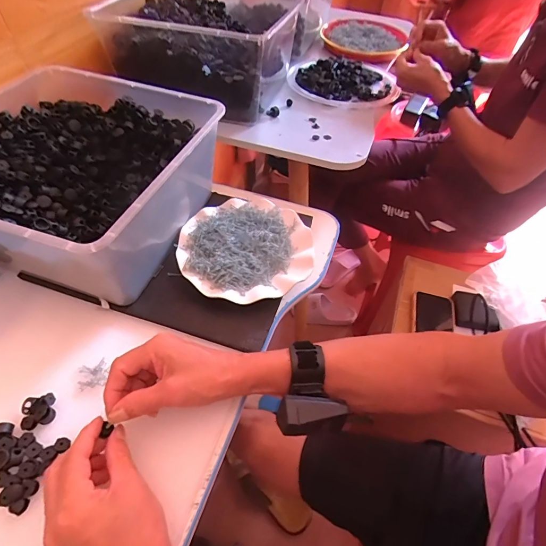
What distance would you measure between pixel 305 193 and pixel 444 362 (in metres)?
0.48

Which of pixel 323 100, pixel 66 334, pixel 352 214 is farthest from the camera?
pixel 352 214

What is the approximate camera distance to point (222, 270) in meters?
0.46

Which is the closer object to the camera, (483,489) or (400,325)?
(483,489)

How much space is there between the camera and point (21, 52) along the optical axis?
1.684ft

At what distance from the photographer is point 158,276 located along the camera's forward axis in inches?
19.09

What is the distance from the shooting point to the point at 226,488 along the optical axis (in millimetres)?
880

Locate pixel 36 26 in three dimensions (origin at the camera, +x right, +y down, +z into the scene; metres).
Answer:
(-0.339, -0.355, 0.522)

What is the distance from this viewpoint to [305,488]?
1.719 feet

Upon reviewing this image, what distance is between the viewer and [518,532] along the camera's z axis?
1.234 feet

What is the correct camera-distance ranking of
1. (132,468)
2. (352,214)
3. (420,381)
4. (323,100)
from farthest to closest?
(352,214) → (323,100) → (420,381) → (132,468)

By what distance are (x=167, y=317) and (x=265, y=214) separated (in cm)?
20.3

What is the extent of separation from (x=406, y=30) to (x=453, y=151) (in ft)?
1.54

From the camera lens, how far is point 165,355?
34.1cm

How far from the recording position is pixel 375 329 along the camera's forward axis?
3.410 feet

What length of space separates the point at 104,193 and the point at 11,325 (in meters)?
0.21

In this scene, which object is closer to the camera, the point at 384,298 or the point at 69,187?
the point at 69,187

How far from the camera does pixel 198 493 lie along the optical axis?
0.35 m

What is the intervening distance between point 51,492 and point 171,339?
0.15 metres

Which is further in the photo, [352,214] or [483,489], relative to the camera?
[352,214]

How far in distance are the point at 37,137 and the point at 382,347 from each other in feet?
1.69

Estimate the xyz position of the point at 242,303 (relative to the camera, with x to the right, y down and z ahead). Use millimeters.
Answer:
(-37, 37, 442)

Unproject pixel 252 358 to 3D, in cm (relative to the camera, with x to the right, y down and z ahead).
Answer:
(-2.1, 8.9, 37.3)
